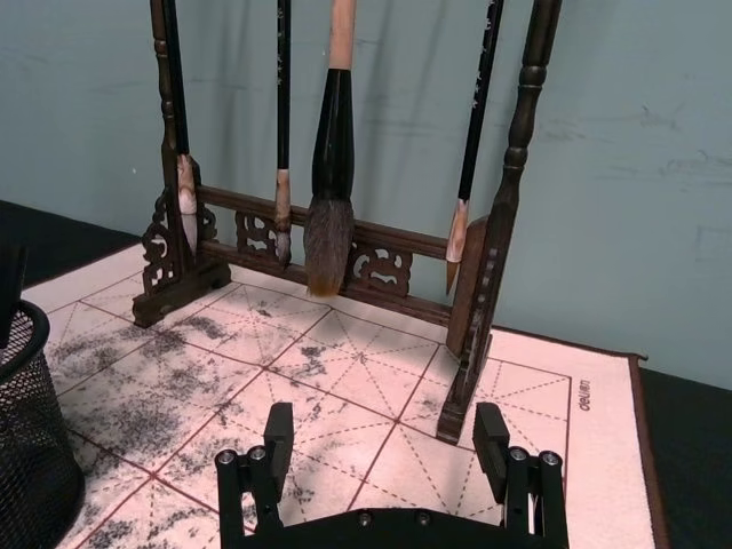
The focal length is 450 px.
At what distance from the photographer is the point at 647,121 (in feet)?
1.010

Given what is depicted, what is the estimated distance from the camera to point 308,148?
16.28 inches

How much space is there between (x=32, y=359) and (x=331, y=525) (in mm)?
143

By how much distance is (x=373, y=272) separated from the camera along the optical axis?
31.4 cm

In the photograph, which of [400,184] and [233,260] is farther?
[400,184]

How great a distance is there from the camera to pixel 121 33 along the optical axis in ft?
1.480

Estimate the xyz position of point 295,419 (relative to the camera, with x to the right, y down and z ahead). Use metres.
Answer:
(-0.042, 0.090, 0.280)

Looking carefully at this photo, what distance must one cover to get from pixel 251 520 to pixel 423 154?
0.952 feet

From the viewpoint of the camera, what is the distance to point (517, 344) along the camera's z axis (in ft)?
1.210

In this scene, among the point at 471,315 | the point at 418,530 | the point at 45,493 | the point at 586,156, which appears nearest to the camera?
the point at 418,530

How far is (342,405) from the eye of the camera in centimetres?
29.4

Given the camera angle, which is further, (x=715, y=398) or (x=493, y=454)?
(x=715, y=398)

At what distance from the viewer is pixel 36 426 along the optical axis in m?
0.186

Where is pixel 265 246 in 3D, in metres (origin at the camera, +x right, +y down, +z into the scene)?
(-0.077, -0.022, 0.353)

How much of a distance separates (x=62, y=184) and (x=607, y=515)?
65.0 cm

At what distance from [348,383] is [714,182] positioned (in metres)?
0.286

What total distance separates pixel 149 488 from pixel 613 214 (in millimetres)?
352

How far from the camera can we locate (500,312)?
39.5 centimetres

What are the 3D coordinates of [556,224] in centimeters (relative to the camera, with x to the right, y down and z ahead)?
(15.2, -3.9, 35.3)

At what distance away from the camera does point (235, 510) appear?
121 mm

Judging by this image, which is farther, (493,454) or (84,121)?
(84,121)

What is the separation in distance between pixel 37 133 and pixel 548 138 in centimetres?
58.4

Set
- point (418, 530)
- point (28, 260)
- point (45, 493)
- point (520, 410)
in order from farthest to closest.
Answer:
1. point (28, 260)
2. point (520, 410)
3. point (45, 493)
4. point (418, 530)
